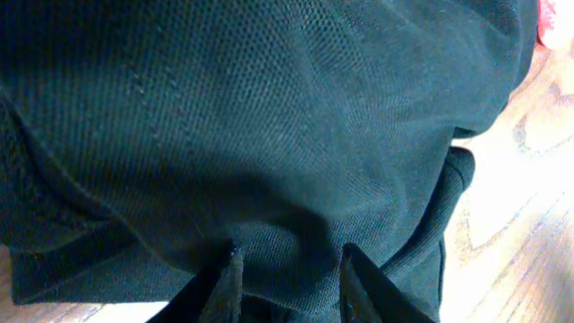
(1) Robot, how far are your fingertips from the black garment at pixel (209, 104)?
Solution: around 50 mm
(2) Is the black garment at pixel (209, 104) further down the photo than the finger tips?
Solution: no
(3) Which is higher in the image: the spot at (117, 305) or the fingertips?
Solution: the fingertips
